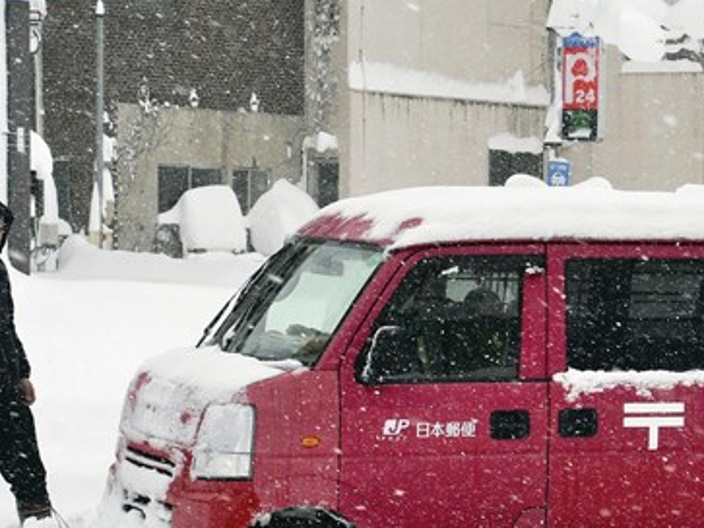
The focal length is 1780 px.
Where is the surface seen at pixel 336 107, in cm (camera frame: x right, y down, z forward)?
(-28, -286, 3276)

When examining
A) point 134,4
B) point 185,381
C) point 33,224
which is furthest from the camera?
point 134,4

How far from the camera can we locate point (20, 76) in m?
15.9

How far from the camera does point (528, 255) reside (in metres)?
7.60

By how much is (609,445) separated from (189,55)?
24901 millimetres

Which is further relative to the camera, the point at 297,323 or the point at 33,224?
the point at 33,224

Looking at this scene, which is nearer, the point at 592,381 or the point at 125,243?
the point at 592,381

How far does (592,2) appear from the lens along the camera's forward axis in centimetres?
2812

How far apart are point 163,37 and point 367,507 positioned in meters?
24.8

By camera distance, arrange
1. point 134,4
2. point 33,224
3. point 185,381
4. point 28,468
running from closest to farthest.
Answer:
1. point 185,381
2. point 28,468
3. point 33,224
4. point 134,4

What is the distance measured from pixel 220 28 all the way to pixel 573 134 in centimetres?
850

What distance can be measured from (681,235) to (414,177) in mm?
25568

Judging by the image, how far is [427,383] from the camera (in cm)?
743

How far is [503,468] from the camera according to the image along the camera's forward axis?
7479 millimetres

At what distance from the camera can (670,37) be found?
26.4 meters

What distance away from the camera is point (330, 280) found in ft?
25.7

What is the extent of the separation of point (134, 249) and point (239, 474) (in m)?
23.7

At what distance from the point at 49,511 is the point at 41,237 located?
18136 mm

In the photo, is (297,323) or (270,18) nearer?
(297,323)

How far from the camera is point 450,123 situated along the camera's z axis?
34.1 meters

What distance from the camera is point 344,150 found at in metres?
32.4

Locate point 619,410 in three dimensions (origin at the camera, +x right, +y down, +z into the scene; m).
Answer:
(1.15, 0.63, 7.61)

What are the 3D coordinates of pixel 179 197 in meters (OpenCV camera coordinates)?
(-3.07, -1.19, 32.08)
